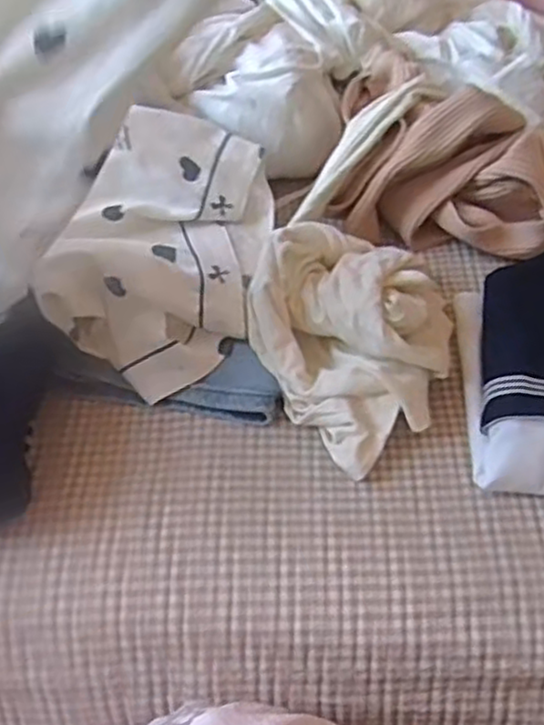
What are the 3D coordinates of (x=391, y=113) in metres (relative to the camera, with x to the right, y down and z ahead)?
(0.119, -0.245, 0.722)

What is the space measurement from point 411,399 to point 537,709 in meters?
0.247

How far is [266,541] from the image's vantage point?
55.0 centimetres

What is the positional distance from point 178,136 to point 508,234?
33.8 cm

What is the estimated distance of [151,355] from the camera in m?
0.635

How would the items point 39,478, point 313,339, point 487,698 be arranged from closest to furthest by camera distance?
point 487,698 → point 39,478 → point 313,339

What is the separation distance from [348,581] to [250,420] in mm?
165

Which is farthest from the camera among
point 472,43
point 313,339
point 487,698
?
point 472,43

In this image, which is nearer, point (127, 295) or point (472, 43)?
point (127, 295)

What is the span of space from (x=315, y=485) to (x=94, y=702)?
0.754ft

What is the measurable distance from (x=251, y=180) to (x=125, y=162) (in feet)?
0.386

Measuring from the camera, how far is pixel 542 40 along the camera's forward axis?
0.879m

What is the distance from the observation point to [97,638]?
532 millimetres

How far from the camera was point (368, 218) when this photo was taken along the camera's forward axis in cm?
75.9

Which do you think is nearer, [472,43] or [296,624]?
[296,624]

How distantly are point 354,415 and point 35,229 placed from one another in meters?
0.271

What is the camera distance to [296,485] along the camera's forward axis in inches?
22.94

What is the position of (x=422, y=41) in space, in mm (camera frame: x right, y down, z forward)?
(175, -371, 847)

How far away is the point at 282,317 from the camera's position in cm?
63.7

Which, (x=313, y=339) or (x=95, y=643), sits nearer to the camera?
(x=95, y=643)

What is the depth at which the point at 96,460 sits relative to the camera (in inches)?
24.12

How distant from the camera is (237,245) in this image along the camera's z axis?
0.707 m

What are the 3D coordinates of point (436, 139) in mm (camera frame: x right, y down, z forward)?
(160, -215, 702)
